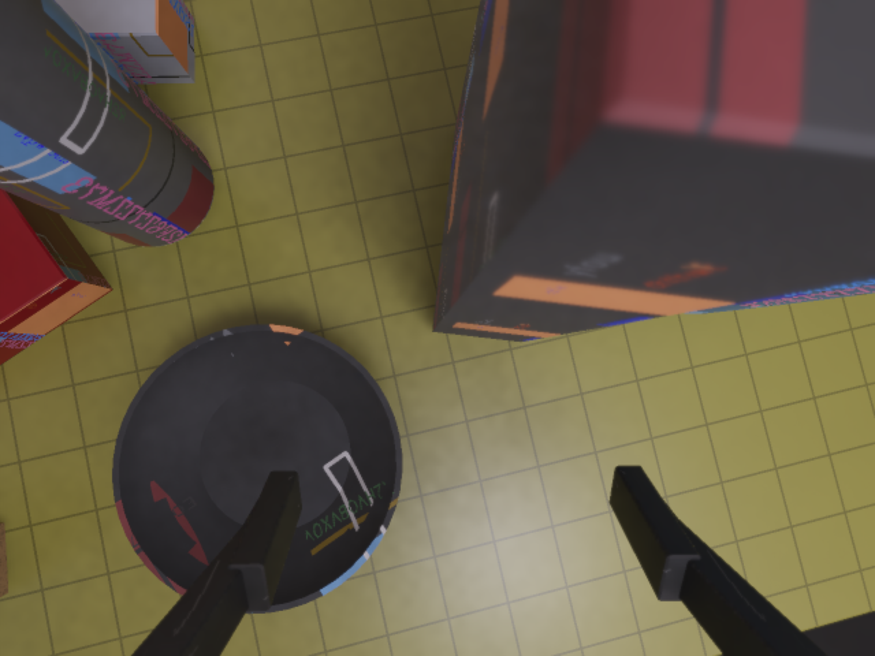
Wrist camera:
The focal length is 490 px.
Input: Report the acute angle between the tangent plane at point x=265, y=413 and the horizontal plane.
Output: 0 degrees
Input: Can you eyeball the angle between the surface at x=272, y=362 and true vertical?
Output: 48 degrees
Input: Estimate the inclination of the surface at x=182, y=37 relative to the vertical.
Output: 0 degrees
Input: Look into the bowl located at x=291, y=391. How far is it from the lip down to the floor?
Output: 22 millimeters
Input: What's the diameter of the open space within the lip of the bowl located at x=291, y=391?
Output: 103 millimeters
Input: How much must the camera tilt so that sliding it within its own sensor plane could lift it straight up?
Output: 85 degrees
